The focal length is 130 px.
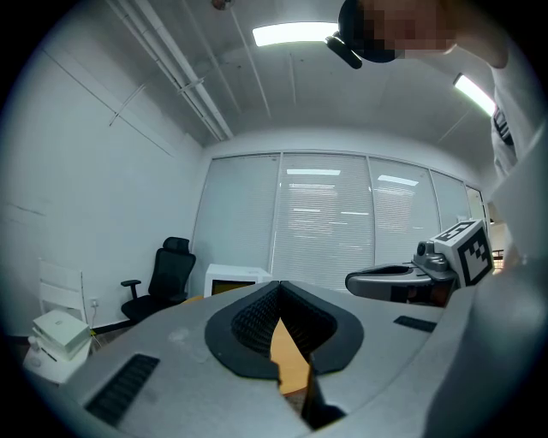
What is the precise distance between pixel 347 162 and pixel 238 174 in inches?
55.32

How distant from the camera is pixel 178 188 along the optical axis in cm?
154.0

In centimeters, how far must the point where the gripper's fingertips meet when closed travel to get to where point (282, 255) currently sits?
126.3

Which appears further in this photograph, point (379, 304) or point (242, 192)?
point (242, 192)

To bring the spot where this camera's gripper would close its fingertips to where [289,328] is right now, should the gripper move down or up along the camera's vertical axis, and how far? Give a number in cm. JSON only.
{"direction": "down", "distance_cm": 3.6}

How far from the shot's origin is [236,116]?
6.301 ft

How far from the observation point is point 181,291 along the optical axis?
1110 mm

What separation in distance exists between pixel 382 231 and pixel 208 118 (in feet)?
8.474

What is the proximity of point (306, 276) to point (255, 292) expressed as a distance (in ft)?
4.276

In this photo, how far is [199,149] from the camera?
1840 millimetres

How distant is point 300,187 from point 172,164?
1713mm

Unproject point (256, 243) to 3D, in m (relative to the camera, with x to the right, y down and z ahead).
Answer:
(-0.207, 0.275, 1.415)

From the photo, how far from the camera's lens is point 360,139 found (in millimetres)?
1394

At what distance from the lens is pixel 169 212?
4.707ft

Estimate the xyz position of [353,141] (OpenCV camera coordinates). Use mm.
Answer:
(1030, -1021, 1408)

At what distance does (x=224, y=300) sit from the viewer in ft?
0.237

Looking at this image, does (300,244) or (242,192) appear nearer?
(300,244)

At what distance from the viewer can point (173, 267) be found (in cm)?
120.8

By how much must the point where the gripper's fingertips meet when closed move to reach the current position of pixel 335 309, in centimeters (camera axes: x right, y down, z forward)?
(2.5, -0.4, -5.2)

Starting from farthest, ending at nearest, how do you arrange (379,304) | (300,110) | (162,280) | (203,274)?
1. (300,110)
2. (203,274)
3. (162,280)
4. (379,304)

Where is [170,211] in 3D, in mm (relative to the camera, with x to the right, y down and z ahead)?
(-1378, -93, 1443)

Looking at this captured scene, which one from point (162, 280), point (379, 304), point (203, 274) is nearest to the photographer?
point (379, 304)

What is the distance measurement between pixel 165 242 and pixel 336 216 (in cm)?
200.6

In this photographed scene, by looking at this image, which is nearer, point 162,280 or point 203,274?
point 162,280

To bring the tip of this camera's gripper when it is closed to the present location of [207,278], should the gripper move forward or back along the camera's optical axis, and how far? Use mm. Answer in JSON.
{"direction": "forward", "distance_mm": 569}

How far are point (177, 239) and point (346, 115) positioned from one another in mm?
2924

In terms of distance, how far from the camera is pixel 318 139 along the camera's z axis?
1508mm
